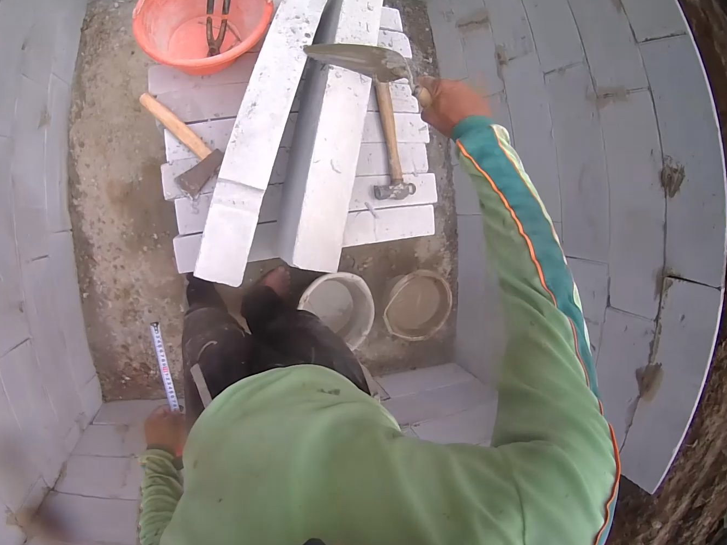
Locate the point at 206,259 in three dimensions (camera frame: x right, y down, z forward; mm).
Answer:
(-220, -18, 436)

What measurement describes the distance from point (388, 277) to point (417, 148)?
28.70 inches

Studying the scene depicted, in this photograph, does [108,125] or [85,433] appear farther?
[108,125]

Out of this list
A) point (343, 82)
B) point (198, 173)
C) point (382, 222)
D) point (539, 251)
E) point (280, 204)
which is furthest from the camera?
point (382, 222)

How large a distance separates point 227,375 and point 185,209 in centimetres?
32.8

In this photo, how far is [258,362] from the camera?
0.534 metres

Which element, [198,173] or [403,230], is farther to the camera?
[403,230]

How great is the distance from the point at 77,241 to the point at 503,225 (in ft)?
4.315

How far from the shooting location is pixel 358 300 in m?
1.279

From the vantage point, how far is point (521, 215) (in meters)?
0.367

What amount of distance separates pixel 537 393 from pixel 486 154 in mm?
292

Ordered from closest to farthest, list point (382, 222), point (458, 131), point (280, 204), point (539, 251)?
point (539, 251)
point (458, 131)
point (280, 204)
point (382, 222)

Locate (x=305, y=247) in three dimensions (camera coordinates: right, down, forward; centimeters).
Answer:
(-8.5, -3.7, 49.0)

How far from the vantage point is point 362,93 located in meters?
0.482

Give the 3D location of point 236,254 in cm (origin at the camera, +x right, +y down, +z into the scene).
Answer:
(-17.9, -2.6, 45.0)

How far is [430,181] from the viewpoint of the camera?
78.4 centimetres

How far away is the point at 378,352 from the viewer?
1439 mm

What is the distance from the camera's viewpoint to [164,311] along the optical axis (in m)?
1.067

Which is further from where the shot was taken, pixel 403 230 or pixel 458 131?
pixel 403 230

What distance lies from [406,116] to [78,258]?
120.3 cm

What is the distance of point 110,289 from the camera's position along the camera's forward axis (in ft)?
3.267

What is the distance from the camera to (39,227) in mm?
657

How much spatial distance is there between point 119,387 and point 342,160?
1.258 meters
